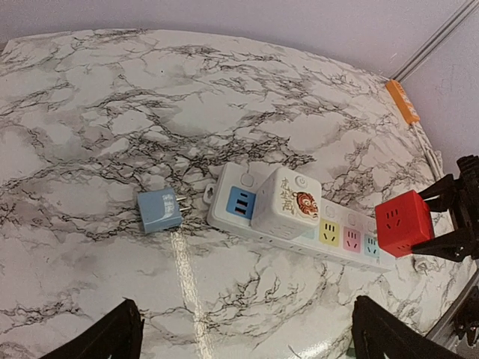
**Question:** If air were blown at the power strip from the outside inward toward the photo's middle, which way would the power strip be pushed, right or left?
**Answer:** Left.

**Question:** A stop to keep the power strip from being dragged toward the gripper should go on which side of the power strip, right or left, in the camera's view?
**Answer:** Left.

**Question:** If the gripper is at the image centre, which way, right or left, must it move in the image to reach the red cube @ x=403, y=217?
**Answer:** Right.

**Question:** To centre the red cube @ x=403, y=217 by extending the frame, which side should I extend, left or right?
**Answer:** Right.

